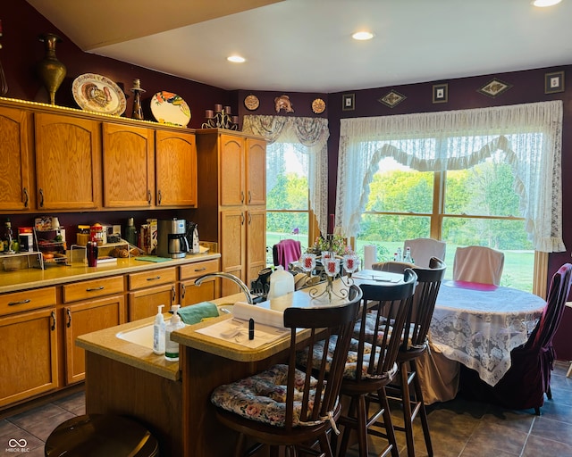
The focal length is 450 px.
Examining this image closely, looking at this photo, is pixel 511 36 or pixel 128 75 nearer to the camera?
pixel 511 36

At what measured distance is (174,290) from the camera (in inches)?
154

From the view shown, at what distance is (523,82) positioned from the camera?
420 centimetres

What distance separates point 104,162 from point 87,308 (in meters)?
1.17

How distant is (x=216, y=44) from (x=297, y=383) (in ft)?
8.99

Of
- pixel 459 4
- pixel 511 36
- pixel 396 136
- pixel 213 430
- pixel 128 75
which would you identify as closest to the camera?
pixel 213 430

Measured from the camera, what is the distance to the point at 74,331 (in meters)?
3.19

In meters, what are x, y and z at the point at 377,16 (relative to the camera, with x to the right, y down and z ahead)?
(0.60, -1.39, 2.96)

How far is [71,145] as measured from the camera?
3383 millimetres

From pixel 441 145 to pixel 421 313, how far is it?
2.70 meters

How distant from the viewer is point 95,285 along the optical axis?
3.29m

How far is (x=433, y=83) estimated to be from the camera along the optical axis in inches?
182

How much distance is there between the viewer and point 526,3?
2738 millimetres

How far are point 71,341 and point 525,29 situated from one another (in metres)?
3.85

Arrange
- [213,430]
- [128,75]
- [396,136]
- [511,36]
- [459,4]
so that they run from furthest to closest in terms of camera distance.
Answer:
1. [396,136]
2. [128,75]
3. [511,36]
4. [459,4]
5. [213,430]

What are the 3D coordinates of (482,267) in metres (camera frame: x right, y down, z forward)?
(1.70, 0.34, 3.92)

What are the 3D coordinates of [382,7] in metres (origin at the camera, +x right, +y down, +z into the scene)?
(0.60, -1.38, 2.82)

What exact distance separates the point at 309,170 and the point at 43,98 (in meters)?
2.81

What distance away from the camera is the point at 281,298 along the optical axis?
2.12 m

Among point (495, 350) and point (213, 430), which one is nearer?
point (213, 430)

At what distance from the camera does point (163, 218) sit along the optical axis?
451 cm

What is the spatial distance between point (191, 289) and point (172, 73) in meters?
2.12

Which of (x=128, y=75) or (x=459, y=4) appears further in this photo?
(x=128, y=75)
